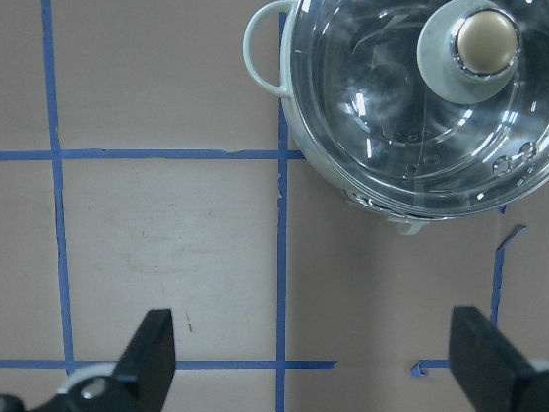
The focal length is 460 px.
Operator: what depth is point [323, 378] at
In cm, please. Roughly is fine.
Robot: 50
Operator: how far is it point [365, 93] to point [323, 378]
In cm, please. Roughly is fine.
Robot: 32
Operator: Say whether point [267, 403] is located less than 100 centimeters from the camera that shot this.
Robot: Yep
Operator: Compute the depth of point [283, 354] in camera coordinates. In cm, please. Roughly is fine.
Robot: 50
